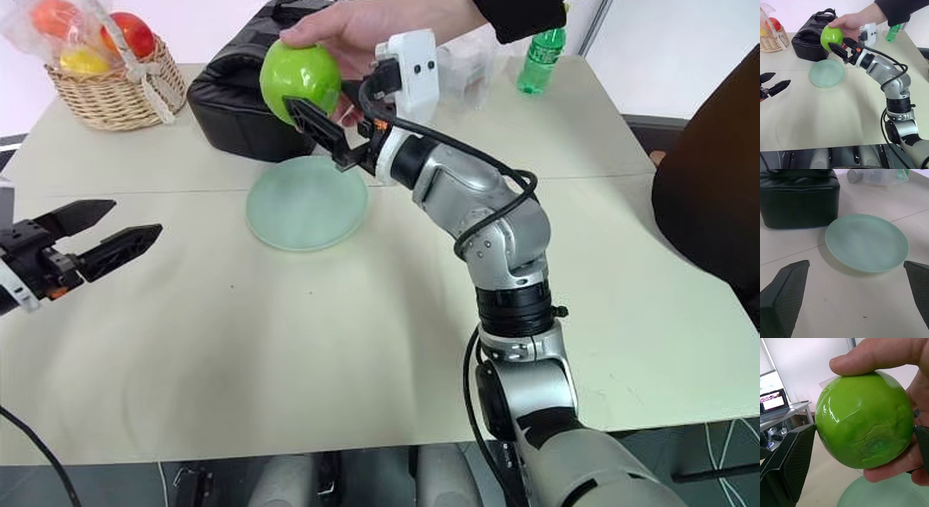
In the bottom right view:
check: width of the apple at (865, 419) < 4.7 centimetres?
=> no
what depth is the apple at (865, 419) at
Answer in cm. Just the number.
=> 8.1
